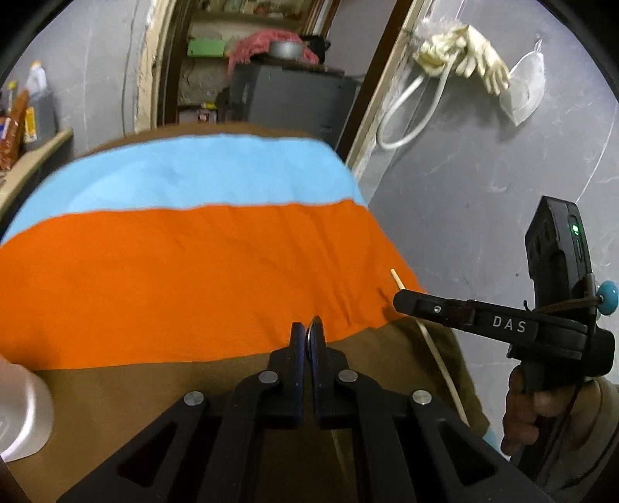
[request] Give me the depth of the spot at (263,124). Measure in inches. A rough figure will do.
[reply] Close to 35 in.
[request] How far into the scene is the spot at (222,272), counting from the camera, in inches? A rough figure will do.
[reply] The camera is 7 in from the spot at (222,272).
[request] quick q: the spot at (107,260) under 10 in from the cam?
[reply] yes
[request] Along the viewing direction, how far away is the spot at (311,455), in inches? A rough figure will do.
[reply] It's roughly 4 in from the lens.
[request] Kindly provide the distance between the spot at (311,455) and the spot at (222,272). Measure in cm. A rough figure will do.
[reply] Estimated: 14 cm.
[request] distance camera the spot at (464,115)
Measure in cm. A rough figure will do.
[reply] About 47 cm.
